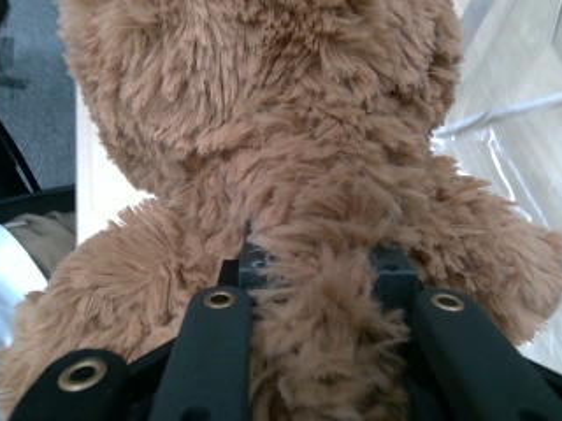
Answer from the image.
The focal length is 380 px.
1. How far is the point at (469, 213) from me, looking through this camera?
Relative to the camera, the point at (469, 213) sits at a depth of 10.2 cm.
2. From the camera's point of view, is the point at (74, 362) or the point at (350, 190) farther away?
Of the point at (350, 190) and the point at (74, 362), the more remote from the camera is the point at (350, 190).
3. 30 cm: is the point at (513, 39) farther than that from the camera?
yes
4. distance from camera to the point at (348, 349)?
The image puts the point at (348, 349) at a depth of 7.4 cm.
5. Tell me the distance from the viewpoint to the point at (360, 318).
In this image, the depth of the point at (360, 318) is roughly 7.6 cm.
6. Looking at this photo, what's the depth of the point at (122, 42)?
The point at (122, 42) lies at roughly 9.0 cm from the camera.
7. Between the point at (348, 349) and the point at (513, 39), what's the distance?
distance from the point at (348, 349) to the point at (513, 39) is roughly 41.3 cm
